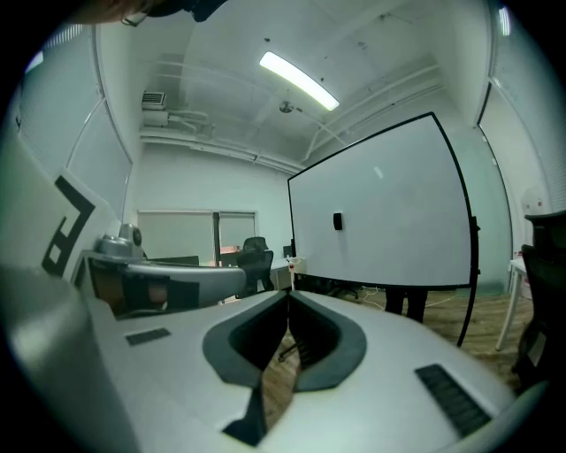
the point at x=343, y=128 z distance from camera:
229.2 cm.
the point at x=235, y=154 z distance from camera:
219.1 cm.
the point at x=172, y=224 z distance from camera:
185.6 cm.
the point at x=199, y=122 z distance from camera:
161.3 cm.
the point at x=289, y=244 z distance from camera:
313.6 cm.
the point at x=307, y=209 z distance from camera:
105.2 cm.
